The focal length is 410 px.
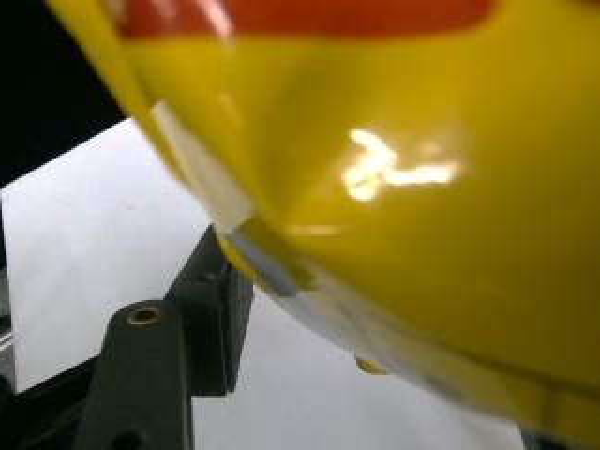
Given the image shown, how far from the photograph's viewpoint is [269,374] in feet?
0.569

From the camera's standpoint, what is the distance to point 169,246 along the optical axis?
0.771 feet

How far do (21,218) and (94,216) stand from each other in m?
0.065

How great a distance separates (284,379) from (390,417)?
45mm

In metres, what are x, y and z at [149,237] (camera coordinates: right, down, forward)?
(-0.090, 0.007, 0.244)

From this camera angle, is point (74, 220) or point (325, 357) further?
point (74, 220)

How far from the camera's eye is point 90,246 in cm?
25.2

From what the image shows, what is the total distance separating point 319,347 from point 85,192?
0.689 feet

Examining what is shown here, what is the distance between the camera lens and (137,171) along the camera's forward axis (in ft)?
0.946

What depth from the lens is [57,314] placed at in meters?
0.224

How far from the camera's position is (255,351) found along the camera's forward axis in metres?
0.181

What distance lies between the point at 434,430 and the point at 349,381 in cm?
3.5

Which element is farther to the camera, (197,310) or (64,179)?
(64,179)

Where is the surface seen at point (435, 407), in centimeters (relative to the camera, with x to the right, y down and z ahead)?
(5.0, 6.7, 14.8)

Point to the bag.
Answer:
(469, 188)

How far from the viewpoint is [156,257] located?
23.2 centimetres

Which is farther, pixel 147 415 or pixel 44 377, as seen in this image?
pixel 44 377

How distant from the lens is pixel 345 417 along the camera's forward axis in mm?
154
